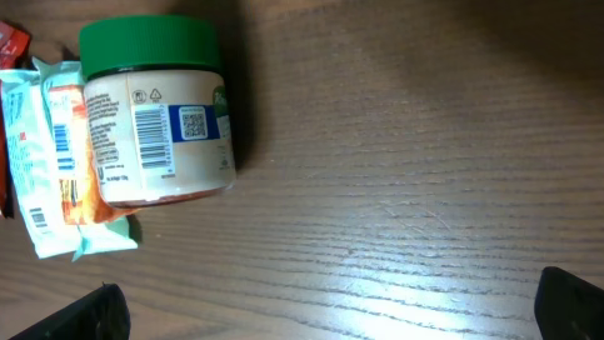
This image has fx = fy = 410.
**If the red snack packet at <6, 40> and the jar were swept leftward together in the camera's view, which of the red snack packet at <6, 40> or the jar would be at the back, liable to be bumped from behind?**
The jar

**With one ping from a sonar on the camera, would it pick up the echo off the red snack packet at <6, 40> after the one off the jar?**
Yes

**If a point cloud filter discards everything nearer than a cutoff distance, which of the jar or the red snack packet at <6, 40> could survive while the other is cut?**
The red snack packet

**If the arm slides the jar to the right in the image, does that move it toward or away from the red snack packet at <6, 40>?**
Away from

